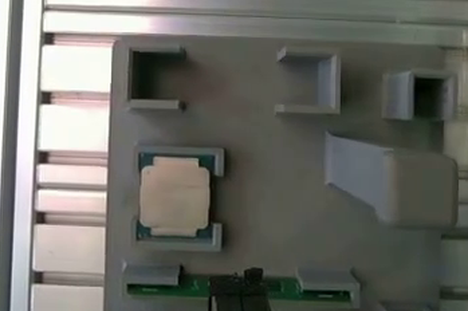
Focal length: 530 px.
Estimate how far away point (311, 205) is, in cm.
34.5
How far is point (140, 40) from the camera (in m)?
0.32
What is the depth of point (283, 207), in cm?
34.5
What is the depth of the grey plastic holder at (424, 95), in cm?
31.7
